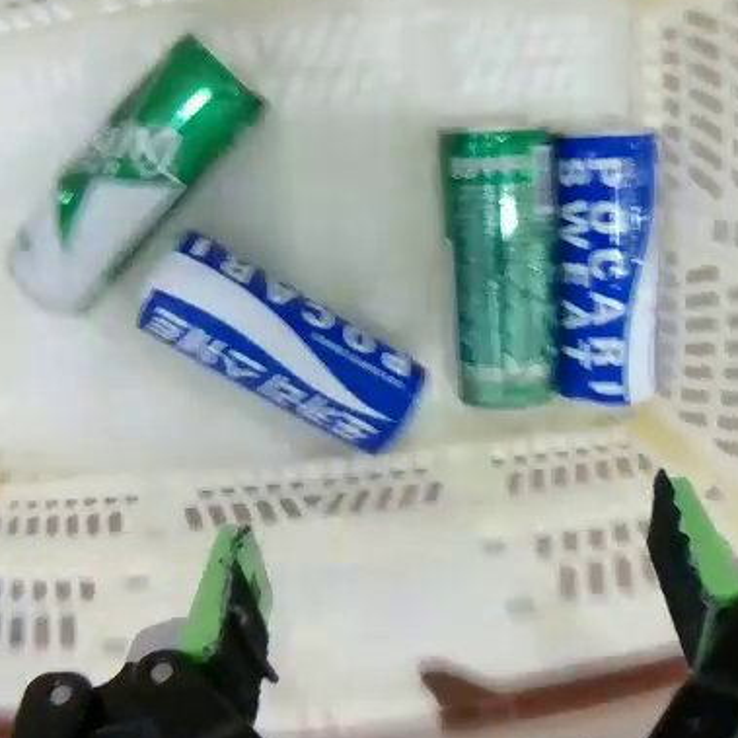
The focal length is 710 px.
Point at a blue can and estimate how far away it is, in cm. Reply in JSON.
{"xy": [246, 324], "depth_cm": 29.7}
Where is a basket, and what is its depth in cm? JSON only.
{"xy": [24, 474], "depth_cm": 34.6}
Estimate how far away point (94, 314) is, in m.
0.333
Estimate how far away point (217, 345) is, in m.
0.295
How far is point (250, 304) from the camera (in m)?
0.297
